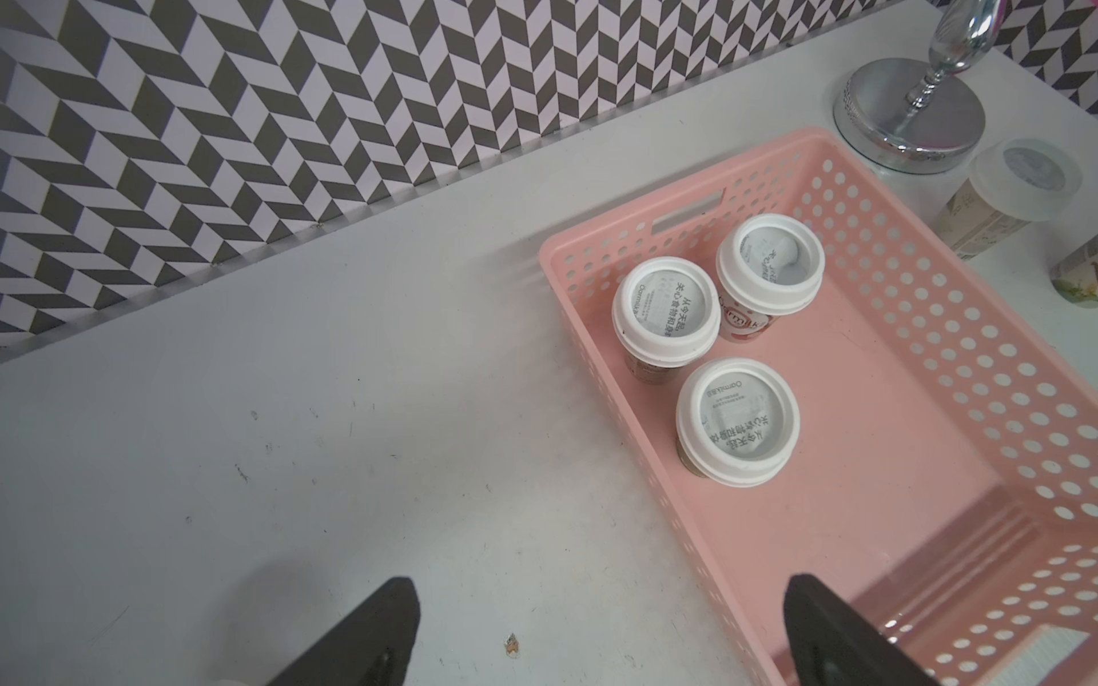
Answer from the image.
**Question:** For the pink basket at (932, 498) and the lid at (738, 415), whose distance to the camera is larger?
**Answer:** It's the pink basket.

